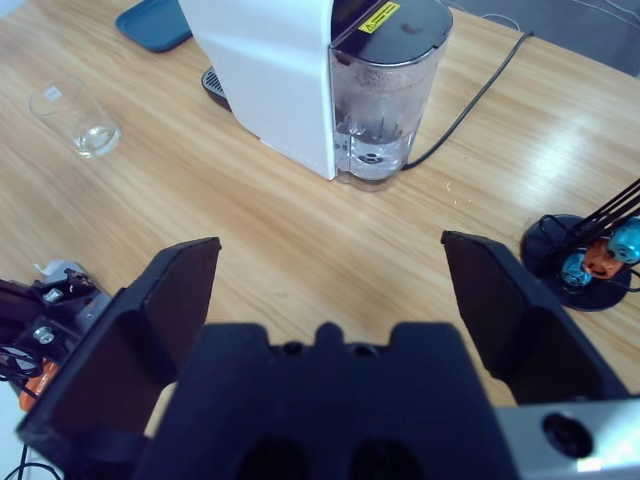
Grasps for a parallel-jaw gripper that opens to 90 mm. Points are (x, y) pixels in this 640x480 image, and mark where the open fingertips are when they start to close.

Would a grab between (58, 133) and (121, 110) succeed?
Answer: No

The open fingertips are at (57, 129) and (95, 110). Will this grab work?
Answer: No

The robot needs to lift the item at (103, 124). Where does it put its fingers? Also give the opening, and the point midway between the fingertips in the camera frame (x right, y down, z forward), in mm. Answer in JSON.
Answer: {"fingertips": [[46, 135], [102, 96]], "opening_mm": 90, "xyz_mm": [-348, -190, 399]}

